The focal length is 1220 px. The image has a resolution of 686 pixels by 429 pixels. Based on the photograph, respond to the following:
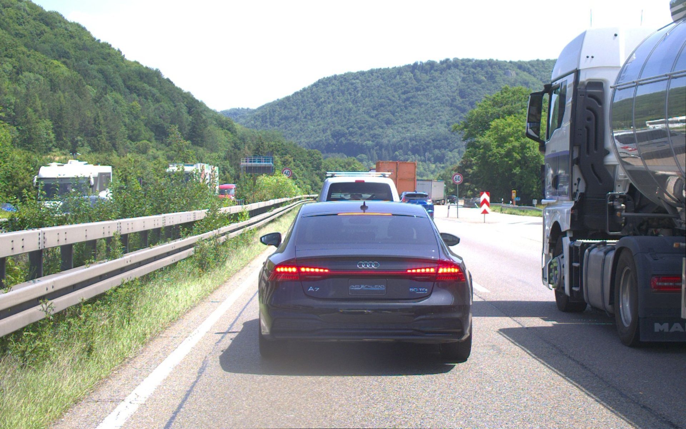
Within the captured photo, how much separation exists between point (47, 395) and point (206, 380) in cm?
216

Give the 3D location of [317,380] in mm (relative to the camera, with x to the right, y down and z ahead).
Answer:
(-183, 1356, 9793)

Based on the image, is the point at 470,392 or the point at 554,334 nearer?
the point at 470,392

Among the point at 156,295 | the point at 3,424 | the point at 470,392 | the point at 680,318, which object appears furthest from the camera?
the point at 156,295

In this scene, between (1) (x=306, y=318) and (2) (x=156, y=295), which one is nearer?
(1) (x=306, y=318)

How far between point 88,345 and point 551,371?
156 inches

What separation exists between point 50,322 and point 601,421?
4584 millimetres

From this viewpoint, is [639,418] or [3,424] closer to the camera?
[3,424]

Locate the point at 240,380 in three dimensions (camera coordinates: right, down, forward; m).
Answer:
(-0.80, 1.36, 9.85)

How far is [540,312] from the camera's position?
15.8 metres

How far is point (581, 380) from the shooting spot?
1000 centimetres

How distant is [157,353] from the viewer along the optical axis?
11515 mm

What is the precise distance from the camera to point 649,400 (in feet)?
29.7

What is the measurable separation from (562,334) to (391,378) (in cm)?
396

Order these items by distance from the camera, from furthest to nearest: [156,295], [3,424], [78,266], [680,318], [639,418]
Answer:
[156,295] → [78,266] → [680,318] → [639,418] → [3,424]

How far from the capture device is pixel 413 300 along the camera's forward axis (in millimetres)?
9635

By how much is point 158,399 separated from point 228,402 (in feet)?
1.81

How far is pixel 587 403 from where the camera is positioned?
8953mm

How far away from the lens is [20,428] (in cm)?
717

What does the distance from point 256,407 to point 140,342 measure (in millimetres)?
2990

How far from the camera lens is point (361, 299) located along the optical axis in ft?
32.0

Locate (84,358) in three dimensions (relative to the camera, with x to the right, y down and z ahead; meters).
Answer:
(-2.09, 1.20, 9.99)

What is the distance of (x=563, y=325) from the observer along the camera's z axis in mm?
14251
